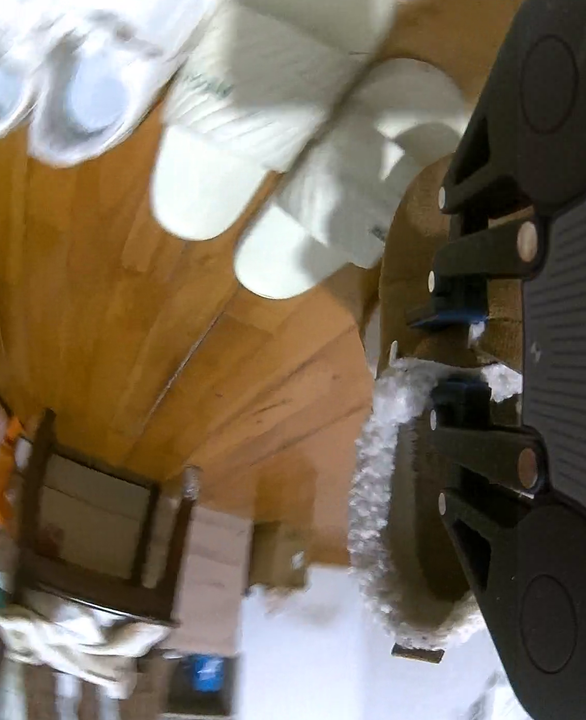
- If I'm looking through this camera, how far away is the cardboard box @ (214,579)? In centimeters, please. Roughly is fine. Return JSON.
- {"result_cm": 129}
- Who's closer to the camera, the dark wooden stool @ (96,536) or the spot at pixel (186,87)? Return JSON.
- {"result": "spot at pixel (186,87)"}
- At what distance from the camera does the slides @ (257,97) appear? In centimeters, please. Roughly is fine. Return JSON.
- {"result_cm": 19}
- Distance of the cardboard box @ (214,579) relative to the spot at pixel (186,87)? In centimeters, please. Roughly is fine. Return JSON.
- {"result_cm": 151}
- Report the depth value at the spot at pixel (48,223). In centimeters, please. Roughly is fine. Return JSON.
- {"result_cm": 36}
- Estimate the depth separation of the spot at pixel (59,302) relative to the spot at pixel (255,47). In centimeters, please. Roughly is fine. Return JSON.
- {"result_cm": 32}
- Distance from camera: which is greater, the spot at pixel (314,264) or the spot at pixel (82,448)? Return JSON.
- {"result": "spot at pixel (82,448)"}
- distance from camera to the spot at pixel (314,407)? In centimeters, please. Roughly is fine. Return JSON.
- {"result_cm": 64}
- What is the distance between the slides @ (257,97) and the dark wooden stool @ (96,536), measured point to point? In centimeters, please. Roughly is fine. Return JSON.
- {"result_cm": 129}
